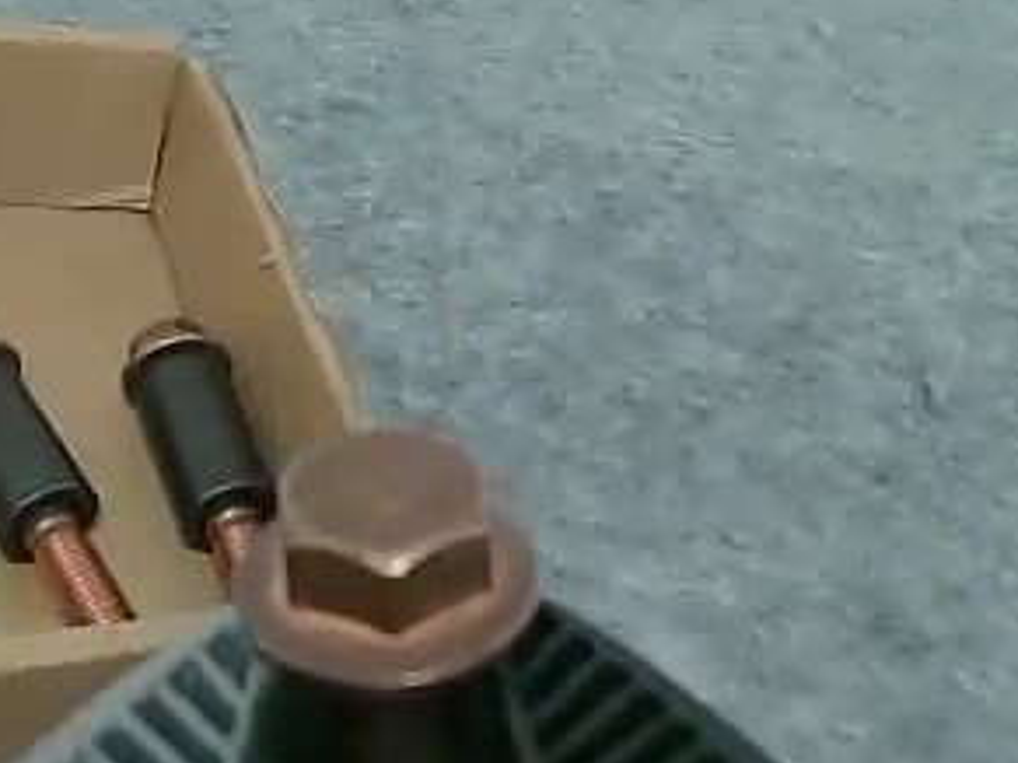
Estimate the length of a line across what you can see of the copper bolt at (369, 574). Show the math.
Physical span ≈ 1.9 cm
Edges: (262, 651), (487, 491)
Span in the image = √((487 - 262)² + (651 - 491)²) = 276 px
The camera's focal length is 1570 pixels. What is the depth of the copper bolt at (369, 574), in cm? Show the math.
Distance = focal length × physical span / span in the image = 1570 × 1.9 / 276 = 10.8 cm
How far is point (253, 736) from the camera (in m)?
0.11
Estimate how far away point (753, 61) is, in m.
0.51
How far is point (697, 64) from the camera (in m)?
0.50
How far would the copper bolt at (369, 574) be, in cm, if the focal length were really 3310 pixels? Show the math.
Distance = focal length × physical span / span in the image = 3310 × 1.9 / 276 = 22.8 cm
